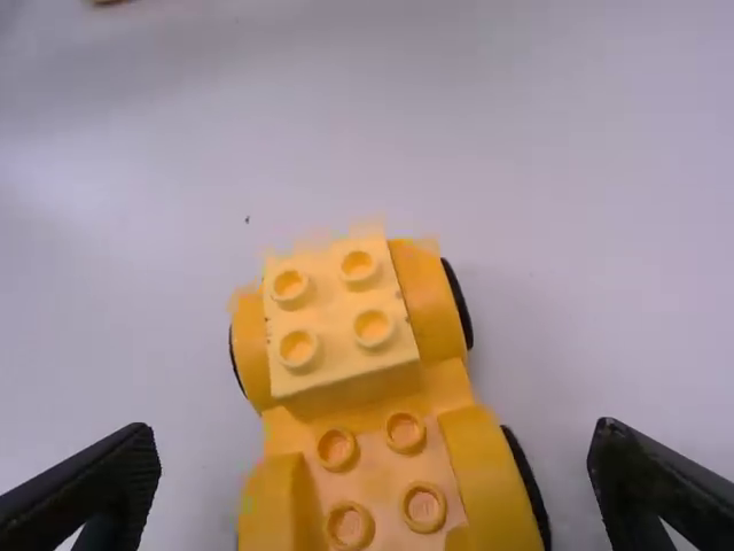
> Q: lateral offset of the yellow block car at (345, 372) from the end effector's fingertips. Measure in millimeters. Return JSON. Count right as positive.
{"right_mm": -5}
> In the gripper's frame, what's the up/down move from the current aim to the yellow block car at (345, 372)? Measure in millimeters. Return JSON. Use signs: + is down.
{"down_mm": -16}
